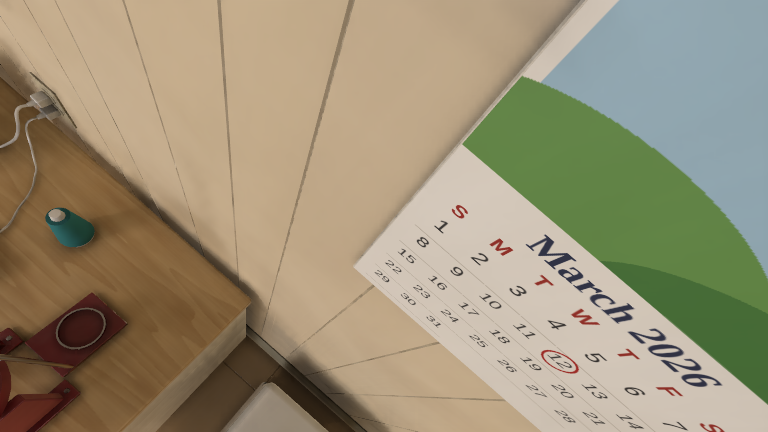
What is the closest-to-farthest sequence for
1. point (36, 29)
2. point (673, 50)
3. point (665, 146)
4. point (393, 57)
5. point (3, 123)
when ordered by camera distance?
1. point (673, 50)
2. point (665, 146)
3. point (393, 57)
4. point (36, 29)
5. point (3, 123)

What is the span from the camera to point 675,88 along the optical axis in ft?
0.420

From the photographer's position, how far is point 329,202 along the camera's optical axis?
354 millimetres

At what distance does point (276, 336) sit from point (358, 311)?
0.748 metres

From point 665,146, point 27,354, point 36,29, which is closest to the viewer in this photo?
point 665,146

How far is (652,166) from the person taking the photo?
5.89 inches

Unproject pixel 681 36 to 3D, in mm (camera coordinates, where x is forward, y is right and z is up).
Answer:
(118, 98, 59)

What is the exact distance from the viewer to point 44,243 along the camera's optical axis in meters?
0.770

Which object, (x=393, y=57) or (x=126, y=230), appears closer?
(x=393, y=57)

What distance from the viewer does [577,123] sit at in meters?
0.156

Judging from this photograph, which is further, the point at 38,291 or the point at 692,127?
the point at 38,291

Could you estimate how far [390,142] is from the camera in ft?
0.807

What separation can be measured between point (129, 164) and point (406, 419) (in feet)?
2.722

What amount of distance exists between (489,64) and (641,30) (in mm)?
62

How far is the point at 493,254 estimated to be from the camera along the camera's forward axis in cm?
24.6

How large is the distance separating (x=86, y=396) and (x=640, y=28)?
3.167 ft

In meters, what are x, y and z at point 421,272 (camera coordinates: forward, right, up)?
(0.320, 0.034, -0.051)

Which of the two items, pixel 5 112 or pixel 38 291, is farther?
pixel 5 112

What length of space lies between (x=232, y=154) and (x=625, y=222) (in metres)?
0.388

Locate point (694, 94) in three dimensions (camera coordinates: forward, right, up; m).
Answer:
(0.126, 0.110, 0.043)

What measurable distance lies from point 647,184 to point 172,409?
1.451 metres

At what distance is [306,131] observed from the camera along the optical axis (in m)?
0.297

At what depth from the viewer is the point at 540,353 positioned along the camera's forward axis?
0.293 meters
